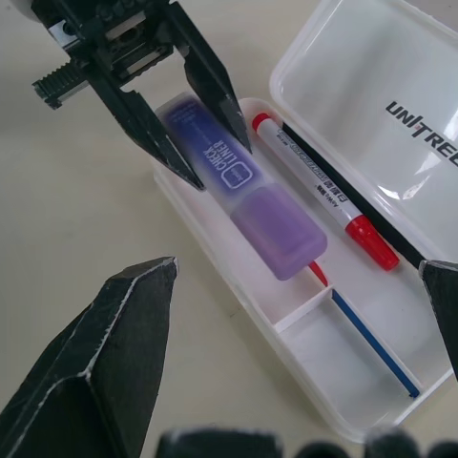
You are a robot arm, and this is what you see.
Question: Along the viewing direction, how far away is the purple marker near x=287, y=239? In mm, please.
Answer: 148

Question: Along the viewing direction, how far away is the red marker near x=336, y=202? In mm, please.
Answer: 210

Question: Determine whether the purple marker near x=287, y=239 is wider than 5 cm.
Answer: no

